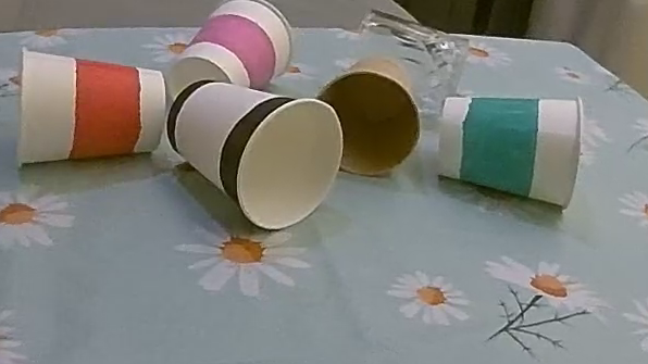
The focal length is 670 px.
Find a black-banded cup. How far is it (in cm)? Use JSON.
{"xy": [260, 166], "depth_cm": 35.2}
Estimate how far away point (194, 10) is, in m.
0.79
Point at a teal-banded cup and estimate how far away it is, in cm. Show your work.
Pixel: (510, 145)
Edge pixels: (505, 195), (512, 97)
Size in the image = sqrt((512 - 505)**2 + (195 - 97)**2) = 98 px
Physical size ~ 6.3 cm
Depth = focal length * physical size / size in the image = 670 * 6.3 / 98 = 43.1 cm
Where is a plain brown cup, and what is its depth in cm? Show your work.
Pixel: (374, 128)
Edge pixels: (358, 64), (390, 171)
Size in the image = sqrt((390 - 358)**2 + (171 - 64)**2) = 112 px
Physical size ~ 7.3 cm
Depth = focal length * physical size / size in the image = 670 * 7.3 / 112 = 43.7 cm
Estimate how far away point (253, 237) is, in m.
0.37
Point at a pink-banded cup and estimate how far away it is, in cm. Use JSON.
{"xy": [240, 41], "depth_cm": 46.4}
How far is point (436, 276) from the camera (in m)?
0.35
